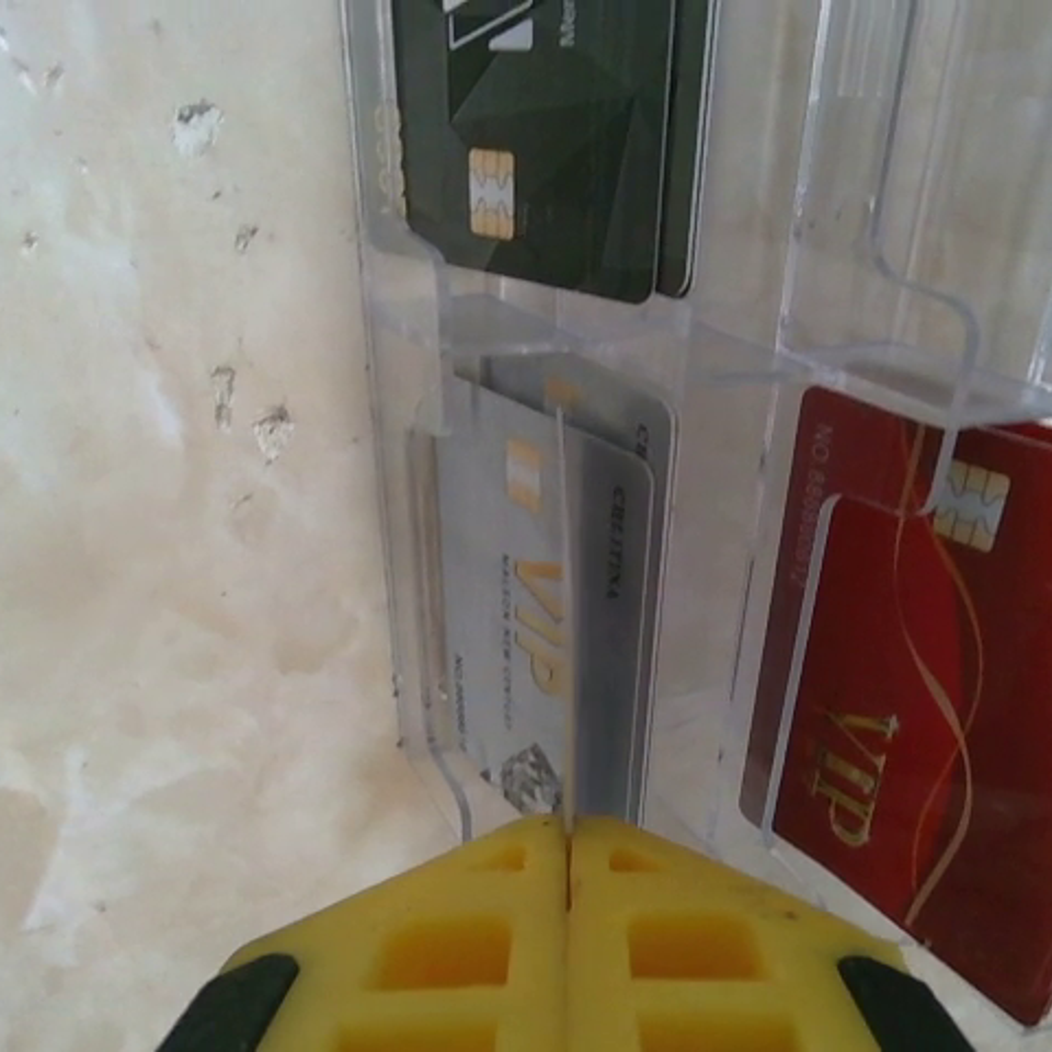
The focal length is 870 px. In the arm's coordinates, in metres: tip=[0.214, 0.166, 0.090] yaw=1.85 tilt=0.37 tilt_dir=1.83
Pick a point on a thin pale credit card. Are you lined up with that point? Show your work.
Thin pale credit card: pixel (513, 505)
Going straight down, the gripper lands at: (407, 539)
Error right in the picture ≈ 0.013 m
Error up in the picture ≈ 0.016 m
Picture right, in the arm's axes = (cos(yaw), sin(yaw)) = (cos(1.85), sin(1.85)) = (-0.276, 0.961)
Picture up, in the arm's axes = (-sin(yaw), cos(yaw)) = (-0.961, -0.276)
Move = error right × picture right + error up × picture up = 0.013 × (-0.276, 0.961) + 0.016 × (-0.961, -0.276) = (-0.019, 0.008) m
Goal = tip + move = (0.214, 0.166) + (-0.019, 0.008) = (0.195, 0.174) m
Distance to move = √((-0.019)² + 0.008²) = 0.021 m
Lined up (within 0.02 m)? 0.021 ≥ 0.02, so no
